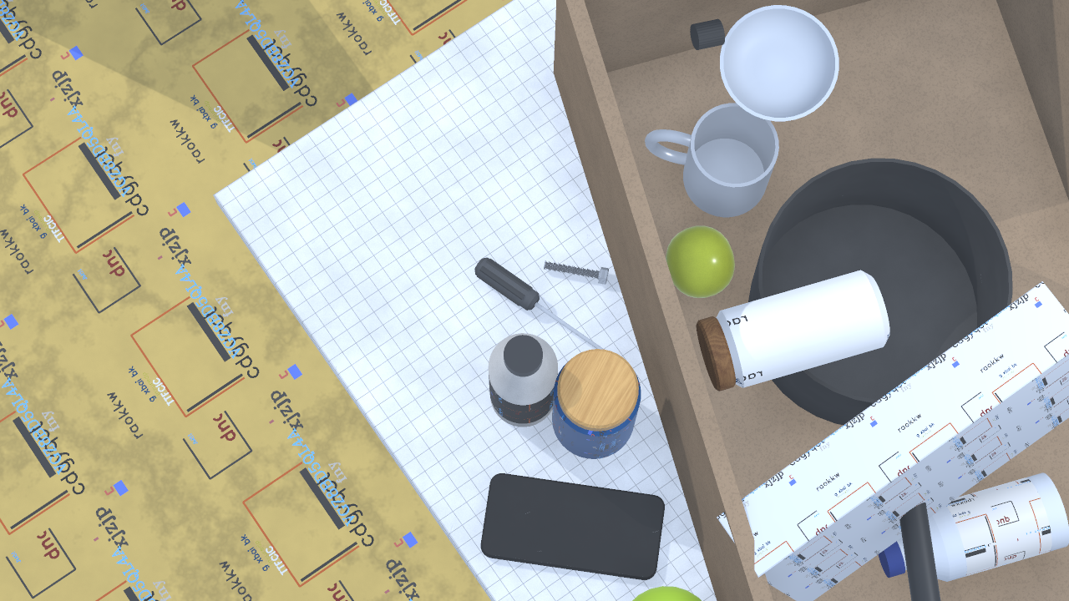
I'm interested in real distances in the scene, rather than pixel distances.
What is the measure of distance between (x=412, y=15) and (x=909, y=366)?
125.5 centimetres

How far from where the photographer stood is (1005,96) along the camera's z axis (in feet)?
6.307

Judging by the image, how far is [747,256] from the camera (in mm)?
1887

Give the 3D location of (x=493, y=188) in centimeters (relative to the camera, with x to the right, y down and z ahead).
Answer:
(-3.4, -9.5, 190.3)

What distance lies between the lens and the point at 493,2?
2948mm

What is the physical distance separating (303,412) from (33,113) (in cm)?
53.3

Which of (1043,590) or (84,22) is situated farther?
(84,22)

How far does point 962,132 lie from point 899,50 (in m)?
0.089

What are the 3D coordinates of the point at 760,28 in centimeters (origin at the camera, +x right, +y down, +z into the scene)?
(18.5, -22.2, 183.6)

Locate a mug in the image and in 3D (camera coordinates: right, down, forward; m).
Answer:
(722, 159), at (0.160, -0.120, 1.903)

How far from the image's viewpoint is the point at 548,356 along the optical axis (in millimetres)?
1742

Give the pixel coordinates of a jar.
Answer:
[595,403]

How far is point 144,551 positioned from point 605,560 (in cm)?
109.8

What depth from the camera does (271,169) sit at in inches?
75.04

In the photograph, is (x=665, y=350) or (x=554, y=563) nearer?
(x=665, y=350)

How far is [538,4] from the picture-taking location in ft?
6.376

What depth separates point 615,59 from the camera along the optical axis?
1.900 meters

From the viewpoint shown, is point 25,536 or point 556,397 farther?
point 25,536

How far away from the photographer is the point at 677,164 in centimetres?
190.6
